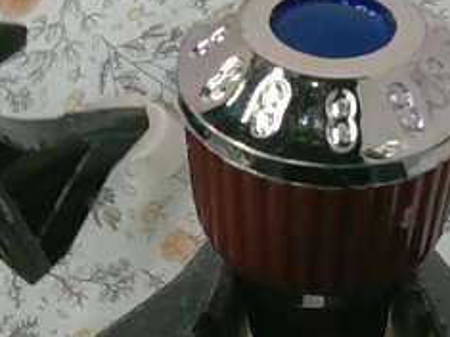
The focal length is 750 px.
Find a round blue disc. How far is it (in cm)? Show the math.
Pixel: (322, 23)
Endpoints: (270, 23), (395, 23)
Size in the image = 395 - 270 = 125 px
True size ≈ 1.6 cm
Distance = focal length · true size / size in the image = 750 · 1.6 / 125 = 9.6 cm
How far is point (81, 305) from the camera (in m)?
0.404
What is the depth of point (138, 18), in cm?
47.7
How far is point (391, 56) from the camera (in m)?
0.090
